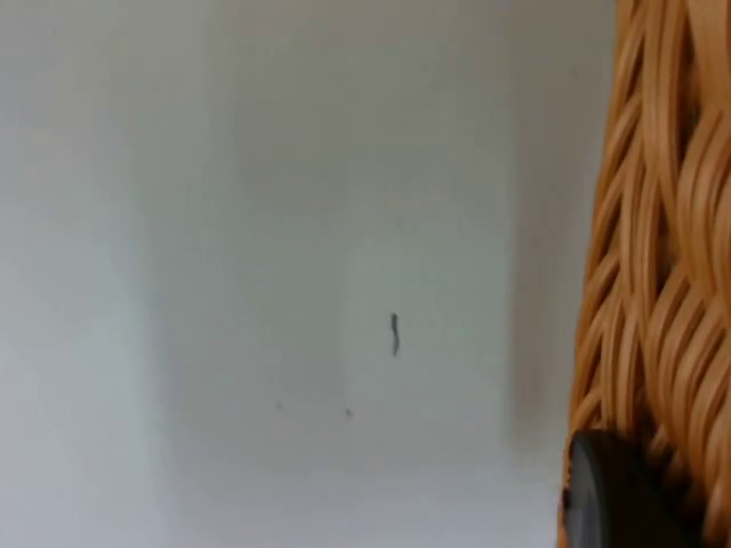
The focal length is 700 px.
Estimate, in the real 3D scene, the distance from point (189, 469) to point (597, 32). I need it in centimetres. Round it.
Approximately 15 centimetres.
What's the depth to point (55, 424) in centimetres? Round it.
Depth: 17 centimetres.
point (597, 32) further than 7 centimetres from cam
Return a boolean.
true
I need to know: is point (187, 324) nearer the camera than point (19, 162) is? Return a boolean.
false
Calculate the distance from point (187, 324) to point (679, 508). I need it in centimetres. Round it.
About 12 centimetres.
Which would the camera see as farther away: point (189, 469) or point (211, 80)?
I'd go with point (189, 469).
What is the depth value of point (679, 508) in centimetres? Round it.
Its depth is about 12 centimetres.
Measure the straight-line distance from point (55, 424) to point (211, 80). I need it in centimetres. Round it.
roughly 9 centimetres
